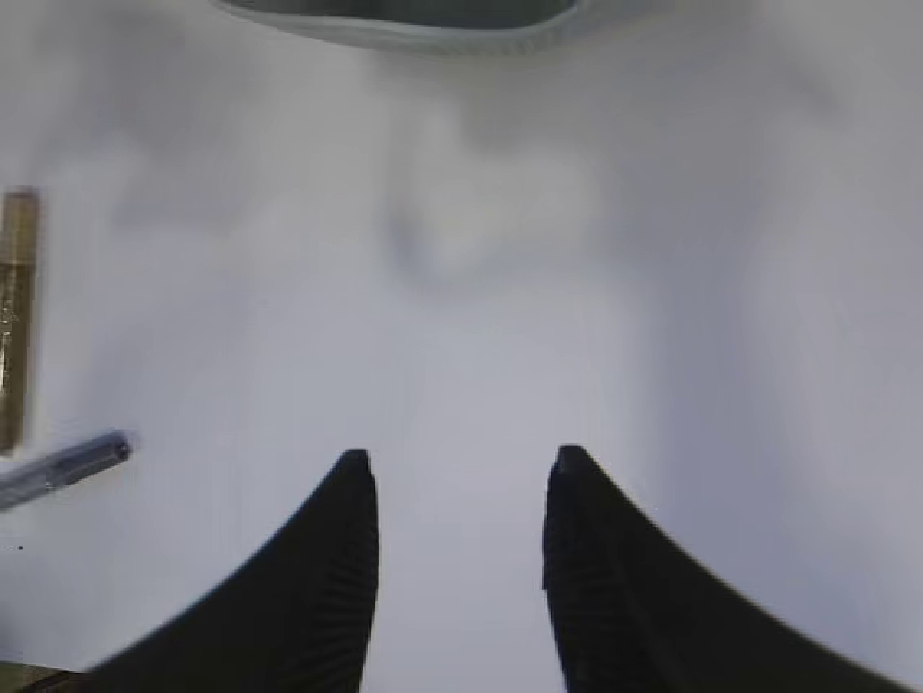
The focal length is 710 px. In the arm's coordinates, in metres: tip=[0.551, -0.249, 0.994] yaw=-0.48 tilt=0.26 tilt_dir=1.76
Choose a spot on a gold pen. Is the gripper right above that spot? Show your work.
Gold pen: at (18, 318)
Where the gripper would land: (522, 279)
Gap right in the picture ≈ -0.241 m
Gap up in the picture ≈ -0.024 m
Picture right, in the arm's axes = (cos(yaw), sin(yaw)) = (cos(-0.48), sin(-0.48)) = (0.887, -0.462)
Picture up, in the arm's axes = (-sin(yaw), cos(yaw)) = (0.462, 0.887)
Move = gap right × picture right + gap up × picture up = -0.241 × (0.887, -0.462) + (-0.024) × (0.462, 0.887) = (-0.225, 0.090) m
New position = tip + move = (0.551, -0.249) + (-0.225, 0.090) = (0.326, -0.159) m
Distance to move = √((-0.225)² + 0.090²) = 0.242 m
Lined up (within 0.02 m)? 0.242 ≥ 0.02, so no
